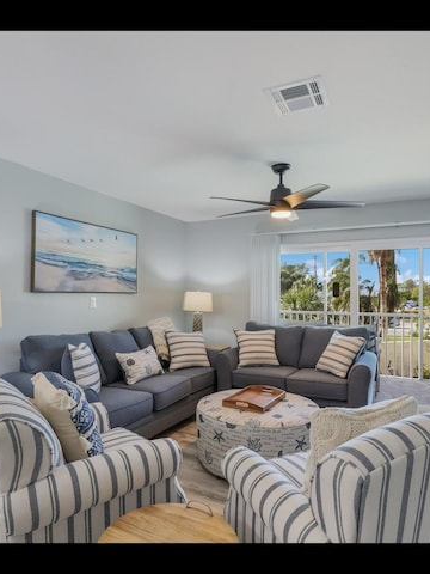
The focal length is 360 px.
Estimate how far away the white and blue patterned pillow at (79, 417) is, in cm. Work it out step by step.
Endpoints: (52, 371), (99, 453)
True span ≈ 42.3 cm
Span in pixels = √((99 − 52)² + (453 − 371)²) = 95 px
Distance from the camera = focal length × true span / span in pixels = 360 × 42.3 / 95 = 160.3 cm
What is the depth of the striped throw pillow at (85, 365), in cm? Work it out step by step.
Endpoints: (82, 342), (92, 390)
True span ≈ 38.1 cm
Span in pixels = √((92 − 82)² + (390 − 342)²) = 49 px
Distance from the camera = focal length × true span / span in pixels = 360 × 38.1 / 49 = 279.9 cm
